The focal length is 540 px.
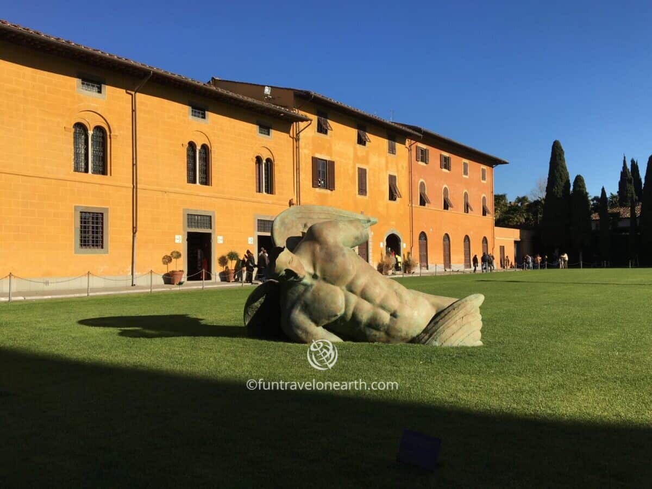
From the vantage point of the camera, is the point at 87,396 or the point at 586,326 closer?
the point at 87,396

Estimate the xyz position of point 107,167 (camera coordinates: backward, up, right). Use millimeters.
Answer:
(-20719, 2977, -8446)

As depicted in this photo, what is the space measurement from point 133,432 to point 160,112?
69.1 feet

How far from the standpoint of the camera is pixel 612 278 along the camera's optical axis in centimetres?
2364

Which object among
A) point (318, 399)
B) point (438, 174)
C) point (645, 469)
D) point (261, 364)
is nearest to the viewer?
point (645, 469)

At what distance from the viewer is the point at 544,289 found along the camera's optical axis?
1622cm

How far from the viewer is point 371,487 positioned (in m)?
2.53

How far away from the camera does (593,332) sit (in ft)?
23.2

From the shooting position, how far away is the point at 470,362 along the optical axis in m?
5.02

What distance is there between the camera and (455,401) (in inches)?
151

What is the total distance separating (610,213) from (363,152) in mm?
31072

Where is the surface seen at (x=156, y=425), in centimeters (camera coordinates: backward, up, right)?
(-339, -114, -107)

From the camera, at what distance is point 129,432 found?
10.7ft

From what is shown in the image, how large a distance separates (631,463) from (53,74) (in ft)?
69.7

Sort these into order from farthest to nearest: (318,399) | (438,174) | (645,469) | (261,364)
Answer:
(438,174)
(261,364)
(318,399)
(645,469)

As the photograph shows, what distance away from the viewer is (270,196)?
26984 mm

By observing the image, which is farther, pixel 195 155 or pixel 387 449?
pixel 195 155

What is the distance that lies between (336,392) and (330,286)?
1.78 m

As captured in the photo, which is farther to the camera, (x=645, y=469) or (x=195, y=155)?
(x=195, y=155)

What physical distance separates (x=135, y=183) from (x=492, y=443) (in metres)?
20.5

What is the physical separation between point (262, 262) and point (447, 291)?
380 inches

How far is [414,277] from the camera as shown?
93.8 feet

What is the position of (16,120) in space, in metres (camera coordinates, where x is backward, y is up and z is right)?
(-18.20, 4.20, -10.53)
